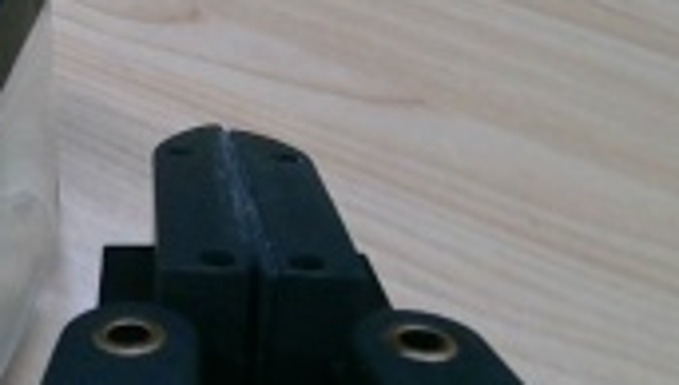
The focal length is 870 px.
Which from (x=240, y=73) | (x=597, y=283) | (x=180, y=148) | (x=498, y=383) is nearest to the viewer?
(x=498, y=383)

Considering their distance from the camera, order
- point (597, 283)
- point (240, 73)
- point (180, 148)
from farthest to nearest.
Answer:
point (240, 73), point (597, 283), point (180, 148)

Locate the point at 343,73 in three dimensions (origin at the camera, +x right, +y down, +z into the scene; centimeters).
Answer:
(0.0, -3.2, 23.4)

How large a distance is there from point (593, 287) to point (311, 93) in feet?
0.263

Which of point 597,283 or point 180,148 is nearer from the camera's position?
point 180,148

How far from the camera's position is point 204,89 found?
22.0 centimetres

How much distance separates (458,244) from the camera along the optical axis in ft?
0.671

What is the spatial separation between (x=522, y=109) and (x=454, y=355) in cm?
17.0

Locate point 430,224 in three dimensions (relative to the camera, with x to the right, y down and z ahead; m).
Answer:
(0.020, 0.007, 0.207)

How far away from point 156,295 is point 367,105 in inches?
6.03

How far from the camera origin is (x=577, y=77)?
251 mm

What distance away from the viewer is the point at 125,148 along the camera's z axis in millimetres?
202

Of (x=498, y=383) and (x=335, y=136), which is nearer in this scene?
(x=498, y=383)

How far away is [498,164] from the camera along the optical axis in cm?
22.3

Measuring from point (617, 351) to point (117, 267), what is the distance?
13.5 cm

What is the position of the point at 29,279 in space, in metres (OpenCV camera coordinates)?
(-0.064, 0.018, 0.171)

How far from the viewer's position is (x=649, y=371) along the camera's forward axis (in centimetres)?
19.4

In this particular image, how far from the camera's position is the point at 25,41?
12.3 centimetres

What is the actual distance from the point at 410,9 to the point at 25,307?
0.472 ft

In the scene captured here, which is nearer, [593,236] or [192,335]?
[192,335]

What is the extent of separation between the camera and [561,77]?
0.820 feet

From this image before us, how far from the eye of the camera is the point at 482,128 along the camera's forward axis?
23.0 centimetres
